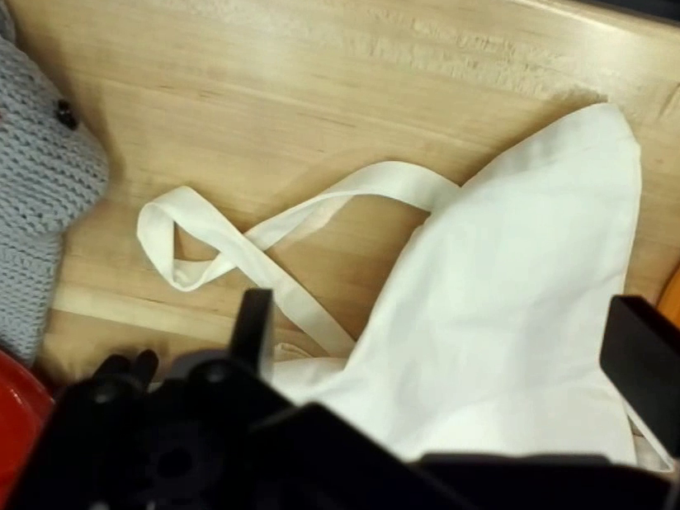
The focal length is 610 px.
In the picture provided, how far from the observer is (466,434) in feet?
1.46

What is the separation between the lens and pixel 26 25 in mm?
335

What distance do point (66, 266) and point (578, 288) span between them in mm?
345

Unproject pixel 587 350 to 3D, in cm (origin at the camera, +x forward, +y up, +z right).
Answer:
(42.1, -6.6, 17.1)

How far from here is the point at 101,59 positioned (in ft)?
1.13

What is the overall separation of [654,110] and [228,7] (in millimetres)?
248

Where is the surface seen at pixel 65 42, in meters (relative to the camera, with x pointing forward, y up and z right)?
(0.340, 0.121, -0.156)

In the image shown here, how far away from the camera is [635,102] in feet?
1.15

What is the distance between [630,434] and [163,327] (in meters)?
0.36

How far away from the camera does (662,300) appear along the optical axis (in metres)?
0.41

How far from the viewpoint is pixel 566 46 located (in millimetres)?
333

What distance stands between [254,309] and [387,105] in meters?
0.24

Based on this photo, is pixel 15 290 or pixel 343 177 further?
pixel 15 290

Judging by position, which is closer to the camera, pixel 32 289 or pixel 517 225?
pixel 517 225

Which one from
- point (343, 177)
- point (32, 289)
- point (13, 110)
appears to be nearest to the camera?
point (13, 110)

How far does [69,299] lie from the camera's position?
441mm

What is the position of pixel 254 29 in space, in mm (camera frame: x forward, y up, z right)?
(332, 125, -47)

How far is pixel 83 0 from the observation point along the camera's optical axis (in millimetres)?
327

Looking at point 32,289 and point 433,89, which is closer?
point 433,89

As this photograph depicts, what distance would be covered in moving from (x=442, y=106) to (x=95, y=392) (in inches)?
11.48

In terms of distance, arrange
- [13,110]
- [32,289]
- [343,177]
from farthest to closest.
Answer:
[32,289], [343,177], [13,110]

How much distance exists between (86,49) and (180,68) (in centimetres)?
5.4

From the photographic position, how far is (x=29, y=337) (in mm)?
455
